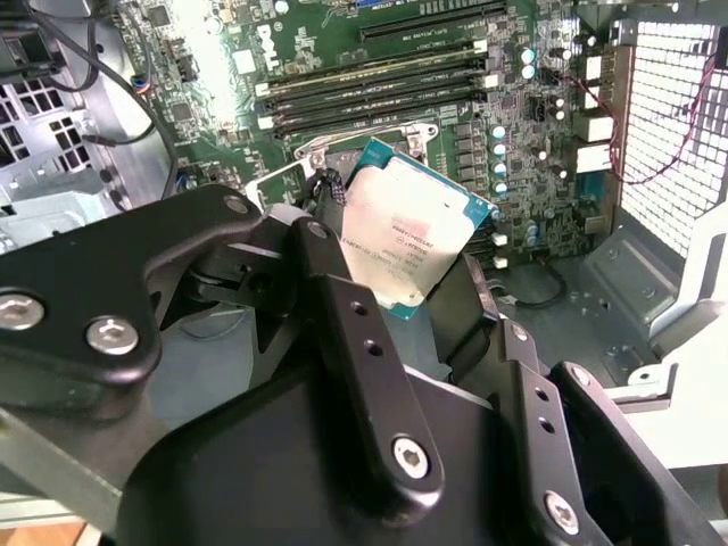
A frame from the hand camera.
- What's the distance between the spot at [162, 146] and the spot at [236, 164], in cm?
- 6.2 cm
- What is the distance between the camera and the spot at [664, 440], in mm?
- 247 mm
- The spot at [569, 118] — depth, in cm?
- 30.7 cm
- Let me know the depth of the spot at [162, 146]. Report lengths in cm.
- 34.2 cm
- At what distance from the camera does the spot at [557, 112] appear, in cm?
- 30.1 cm
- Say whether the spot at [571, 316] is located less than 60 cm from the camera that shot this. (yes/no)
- yes
